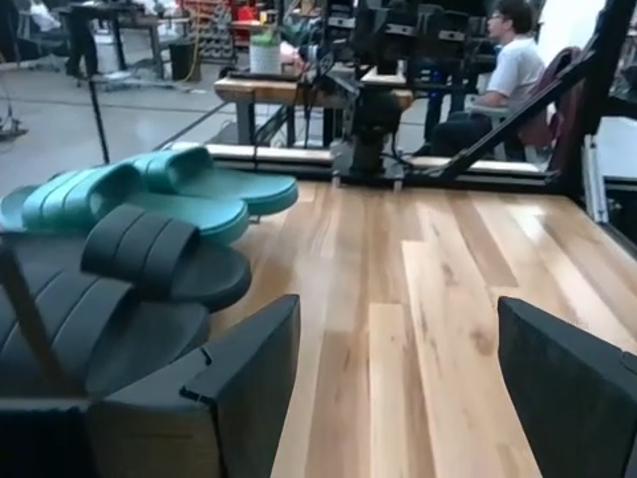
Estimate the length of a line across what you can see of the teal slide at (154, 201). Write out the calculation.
Actual size ≈ 26.2 cm
Edges: (10, 193), (246, 207)
Size in the image = √((246 − 10)² + (207 − 193)²) = 236 px
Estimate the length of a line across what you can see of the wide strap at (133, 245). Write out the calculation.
Actual size ≈ 7.0 cm
Edges: (90, 232), (180, 261)
Size in the image = √((180 − 90)² + (261 − 232)²) = 95 px
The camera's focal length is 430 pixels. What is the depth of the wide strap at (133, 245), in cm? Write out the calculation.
Distance from the camera = focal length × actual size / size in the image = 430 × 7.0 / 95 = 31.7 cm
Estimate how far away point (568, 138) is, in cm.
73.4
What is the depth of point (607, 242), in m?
0.624
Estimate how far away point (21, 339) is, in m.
0.235
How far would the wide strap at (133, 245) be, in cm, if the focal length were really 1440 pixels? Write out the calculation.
Distance from the camera = focal length × actual size / size in the image = 1440 × 7.0 / 95 = 106.1 cm
